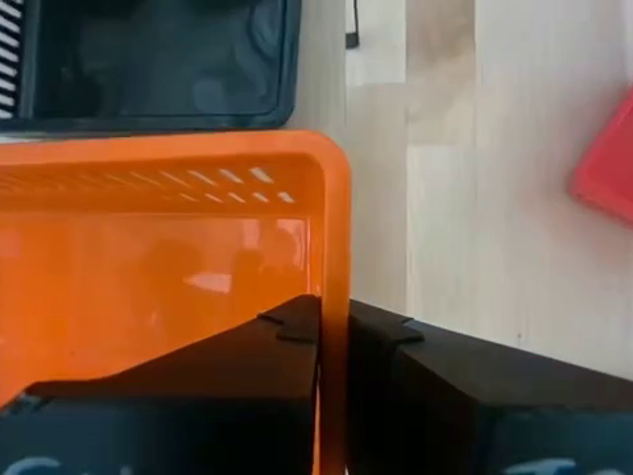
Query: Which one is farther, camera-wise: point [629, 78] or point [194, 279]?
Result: Point [629, 78] is more distant.
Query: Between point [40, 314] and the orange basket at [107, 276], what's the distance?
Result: approx 0.038m
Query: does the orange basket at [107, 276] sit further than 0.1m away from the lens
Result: yes
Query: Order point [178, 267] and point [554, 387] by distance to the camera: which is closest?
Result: Point [554, 387] is closer.
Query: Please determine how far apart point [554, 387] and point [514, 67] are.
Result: That's roughly 0.314m.
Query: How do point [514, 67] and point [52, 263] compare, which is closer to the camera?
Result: It's point [52, 263].
